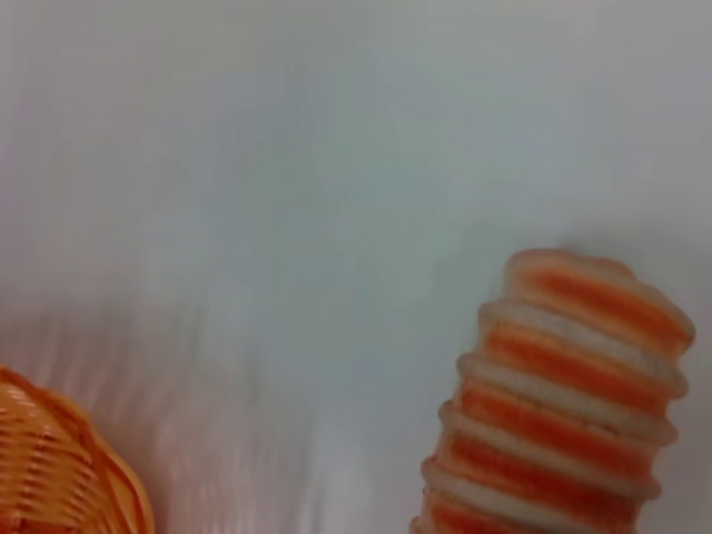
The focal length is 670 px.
At what distance from the camera does point [259, 269] appear?
[a] 0.155 metres
[b] 0.093 metres
[c] 0.427 metres
[d] 0.257 metres
Answer: d
Give the depth of point [52, 129] relative to the camera.
[a] 0.160 metres
[b] 0.296 metres
Answer: b
Please verify whether the lens is less than 0.4 metres from point [374, 325].
[a] Yes
[b] No
Answer: a
How far is point [284, 75] to point [52, 129]?
[a] 0.109 metres
[b] 0.584 metres
[c] 0.191 metres
[d] 0.334 metres
Answer: a
So how far away from us is point [129, 431] in this picture?
[a] 0.265 metres
[b] 0.446 metres
[c] 0.157 metres
[d] 0.093 metres
Answer: a
How far from the camera would you say point [284, 75] is?
[a] 0.147 metres
[b] 0.265 metres
Answer: b
Check whether the distance from the camera to point [45, 296] exceeds 0.4 metres.
[a] No
[b] Yes
Answer: a
How far is point [327, 63] from where the picture was taken?
[a] 0.260 metres
[b] 0.135 metres
Answer: a
